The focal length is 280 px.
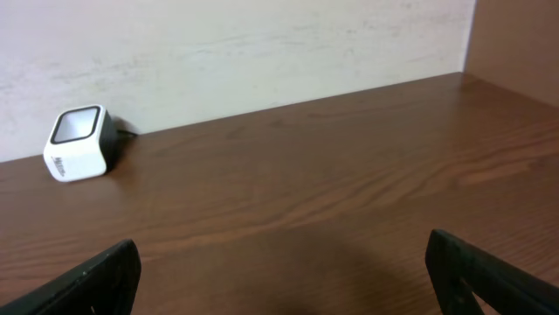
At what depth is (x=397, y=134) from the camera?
1.495 feet

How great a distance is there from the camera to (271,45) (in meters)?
0.528

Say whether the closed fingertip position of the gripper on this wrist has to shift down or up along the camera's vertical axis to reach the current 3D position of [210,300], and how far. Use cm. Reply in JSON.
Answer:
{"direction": "down", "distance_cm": 9.8}

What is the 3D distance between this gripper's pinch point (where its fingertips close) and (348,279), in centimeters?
19.5

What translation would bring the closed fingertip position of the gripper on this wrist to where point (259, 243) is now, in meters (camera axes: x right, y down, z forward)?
(-0.018, 0.060, 0.213)

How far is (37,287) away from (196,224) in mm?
173

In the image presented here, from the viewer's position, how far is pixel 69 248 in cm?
33.8

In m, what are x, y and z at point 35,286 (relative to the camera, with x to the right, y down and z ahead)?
(-0.257, 0.138, 0.299)

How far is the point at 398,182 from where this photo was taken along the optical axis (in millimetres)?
362

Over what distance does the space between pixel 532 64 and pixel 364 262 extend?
48.0 cm

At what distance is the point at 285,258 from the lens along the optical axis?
289 millimetres

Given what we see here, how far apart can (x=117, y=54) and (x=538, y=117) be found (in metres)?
0.706

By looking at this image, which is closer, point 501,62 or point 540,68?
point 540,68

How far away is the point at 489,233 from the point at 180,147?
1.513 feet

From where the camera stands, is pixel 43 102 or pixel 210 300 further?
pixel 43 102

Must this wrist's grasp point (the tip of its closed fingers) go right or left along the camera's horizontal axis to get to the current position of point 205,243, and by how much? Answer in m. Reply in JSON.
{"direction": "left", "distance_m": 0.080}

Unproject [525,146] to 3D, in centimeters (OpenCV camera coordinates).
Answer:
(34.3, -1.3, 38.7)

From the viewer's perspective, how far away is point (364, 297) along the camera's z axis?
0.802 feet

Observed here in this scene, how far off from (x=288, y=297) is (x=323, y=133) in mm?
297

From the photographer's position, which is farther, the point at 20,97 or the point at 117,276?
the point at 20,97

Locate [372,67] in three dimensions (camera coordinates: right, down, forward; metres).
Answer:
(0.197, -0.183, 0.584)

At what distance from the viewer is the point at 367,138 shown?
0.457 m

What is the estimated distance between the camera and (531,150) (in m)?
0.380

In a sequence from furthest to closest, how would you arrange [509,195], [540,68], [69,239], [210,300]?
1. [540,68]
2. [69,239]
3. [509,195]
4. [210,300]

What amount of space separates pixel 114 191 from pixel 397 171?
1.351 feet

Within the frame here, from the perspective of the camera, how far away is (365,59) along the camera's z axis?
571 millimetres

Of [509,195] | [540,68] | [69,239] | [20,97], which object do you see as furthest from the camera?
[20,97]
